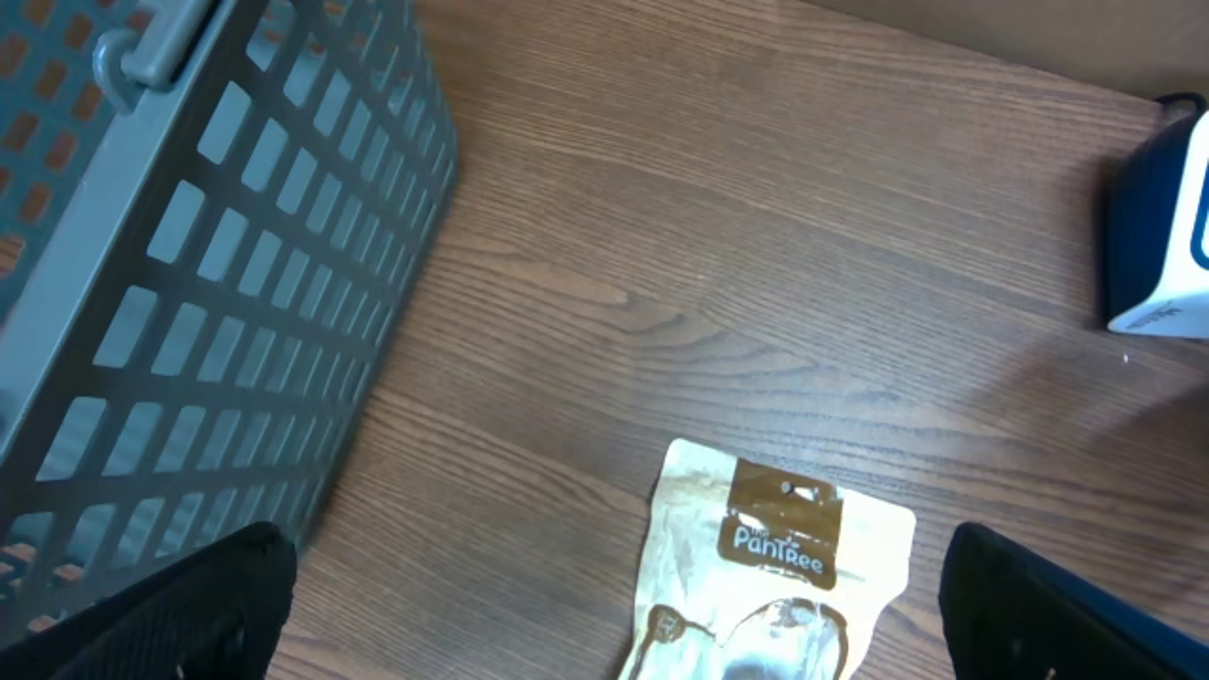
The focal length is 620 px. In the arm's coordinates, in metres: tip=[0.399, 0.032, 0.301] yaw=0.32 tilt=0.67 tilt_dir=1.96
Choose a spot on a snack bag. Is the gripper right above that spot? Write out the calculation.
Snack bag: at (779, 550)
Spot straight below the gripper: (630, 492)
Offset right in the image ≈ 0.088 m
Offset up in the image ≈ -0.032 m
Image right, in the arm's axes = (cos(yaw), sin(yaw)) = (cos(0.32), sin(0.32)) = (0.949, 0.315)
Image up, in the arm's axes = (-sin(yaw), cos(yaw)) = (-0.315, 0.949)
Move = offset right × image right + offset up × image up = 0.088 × (0.949, 0.315) + (-0.032) × (-0.315, 0.949) = (0.094, -0.003) m
Target = tip + move = (0.399, 0.032) + (0.094, -0.003) = (0.493, 0.029) m
Length of the move = √(0.094² + (-0.003)²) = 0.094 m
Lined up (within 0.02 m)? 0.094 ≥ 0.02, so no
